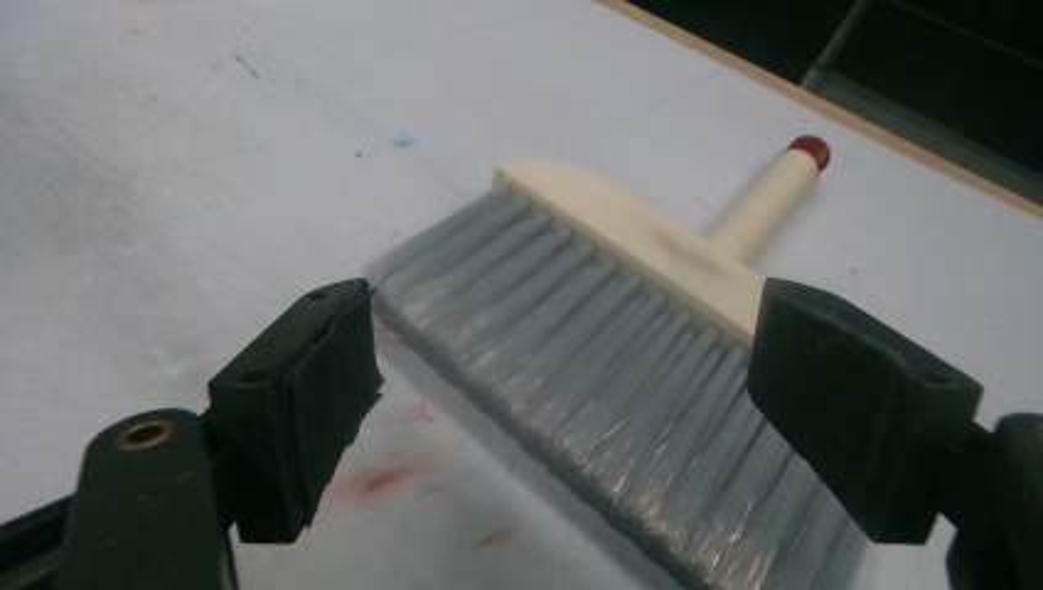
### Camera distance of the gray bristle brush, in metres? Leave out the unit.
0.160

